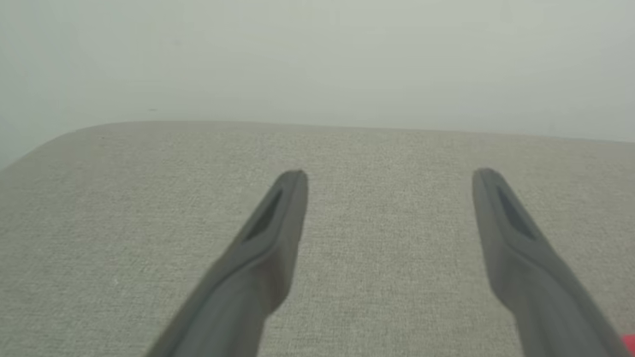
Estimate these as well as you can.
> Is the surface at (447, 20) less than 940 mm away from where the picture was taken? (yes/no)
Yes.
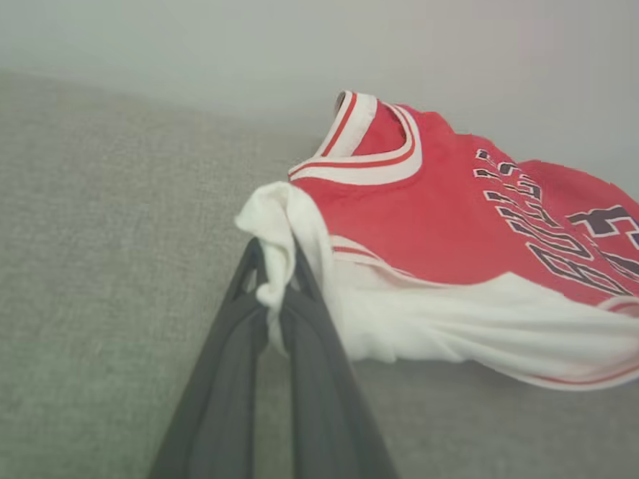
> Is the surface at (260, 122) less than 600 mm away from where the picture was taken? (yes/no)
Yes.
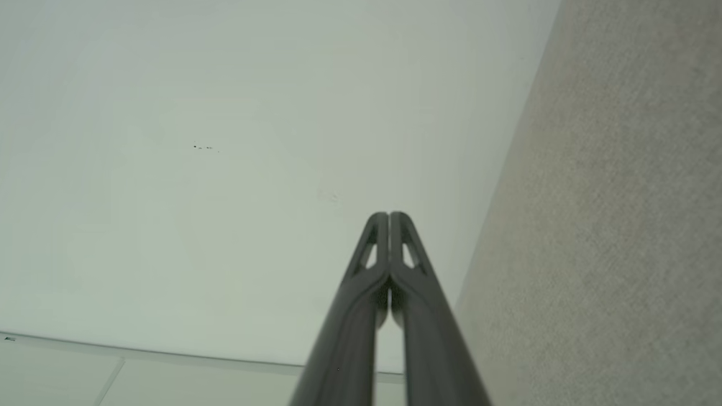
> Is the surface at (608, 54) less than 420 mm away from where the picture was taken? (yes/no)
Yes.
